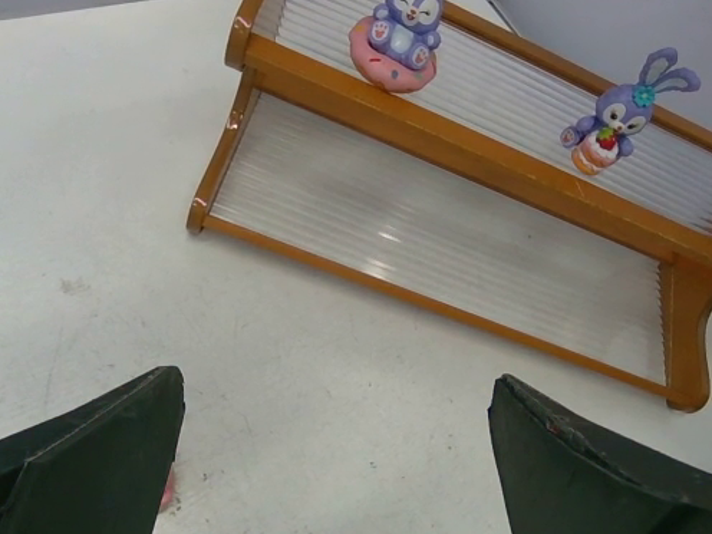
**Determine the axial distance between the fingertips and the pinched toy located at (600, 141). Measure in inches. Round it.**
Counting only the direction the gripper points, the pinched toy located at (600, 141) is ahead of the jaw tips by 10 inches.

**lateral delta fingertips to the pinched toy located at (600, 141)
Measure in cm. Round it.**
Measured sideways from the fingers, the position of the pinched toy located at (600, 141) is 17 centimeters right.

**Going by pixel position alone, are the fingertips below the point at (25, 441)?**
No.

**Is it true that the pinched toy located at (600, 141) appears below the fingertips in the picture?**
No.

